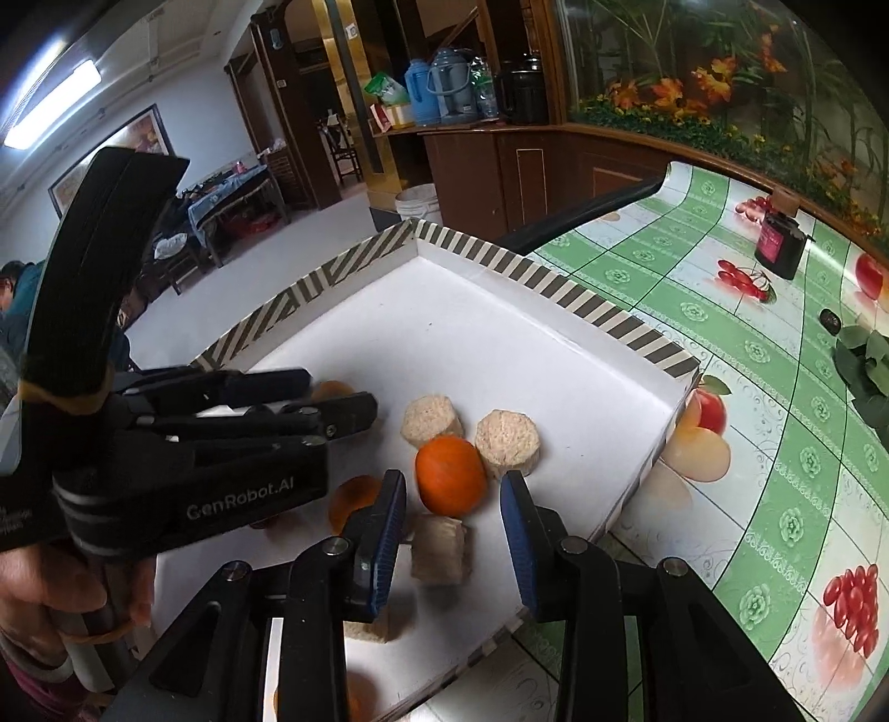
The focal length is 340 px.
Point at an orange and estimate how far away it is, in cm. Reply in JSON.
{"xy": [452, 482], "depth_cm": 12.6}
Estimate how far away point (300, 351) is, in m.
0.220
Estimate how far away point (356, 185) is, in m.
3.342
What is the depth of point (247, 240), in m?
3.041
